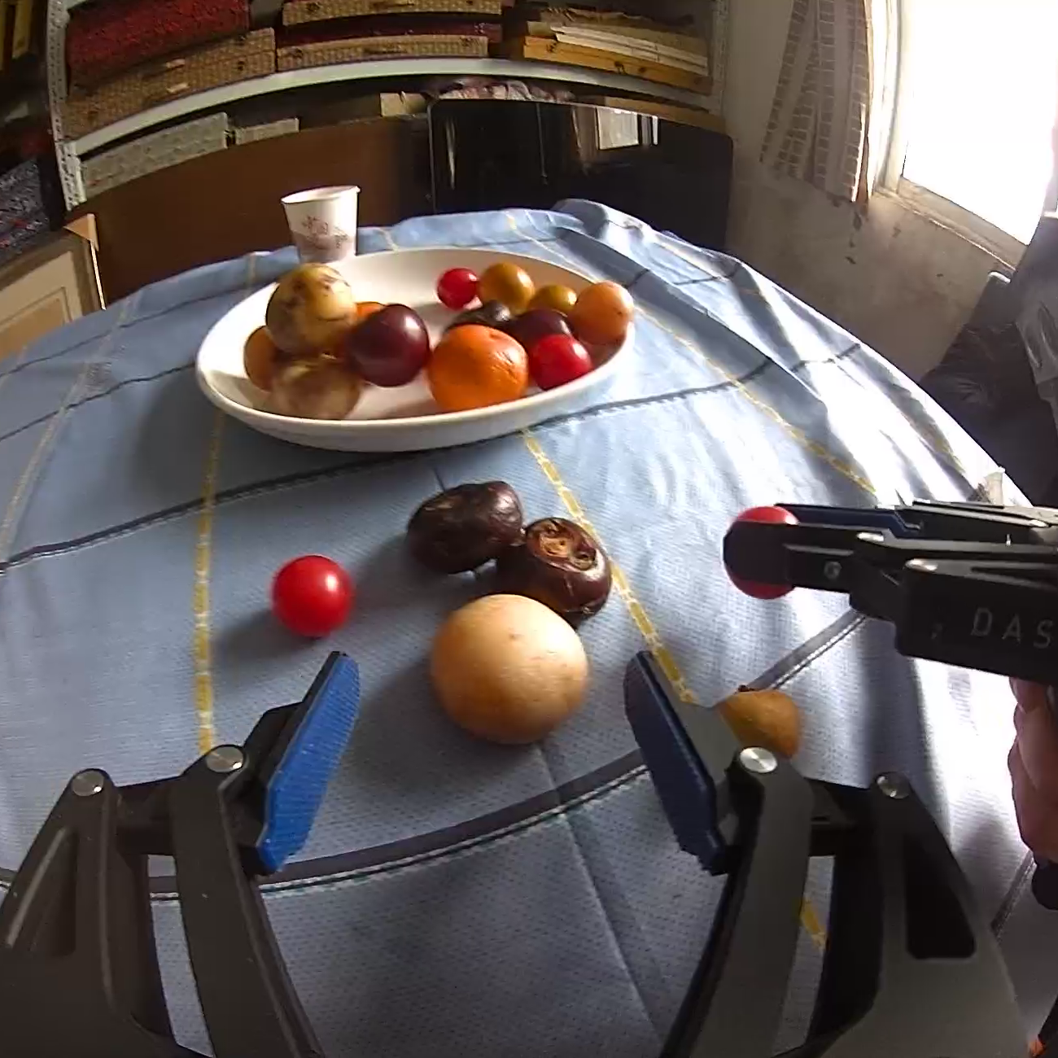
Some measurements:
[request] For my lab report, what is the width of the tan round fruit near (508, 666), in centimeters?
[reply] 4.3 cm.
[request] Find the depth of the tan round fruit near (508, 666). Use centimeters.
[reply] 13.0 cm.
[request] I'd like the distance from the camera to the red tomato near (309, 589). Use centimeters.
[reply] 15.3 cm.
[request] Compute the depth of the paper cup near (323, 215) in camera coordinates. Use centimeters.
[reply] 36.4 cm.
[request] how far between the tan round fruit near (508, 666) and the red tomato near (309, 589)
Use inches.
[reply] 2.7 in.
